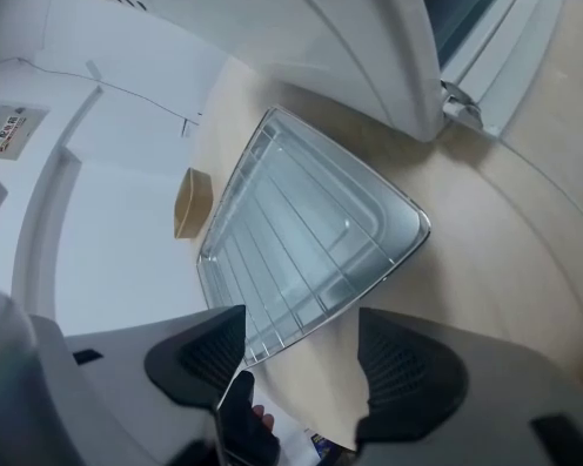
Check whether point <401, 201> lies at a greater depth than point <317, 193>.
no
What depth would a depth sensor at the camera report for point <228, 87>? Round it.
Estimated at 15 in.
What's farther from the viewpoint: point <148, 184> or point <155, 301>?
Farther: point <148, 184>
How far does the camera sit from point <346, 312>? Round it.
Close to 5 in.
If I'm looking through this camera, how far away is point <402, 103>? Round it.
Estimated at 2 in.
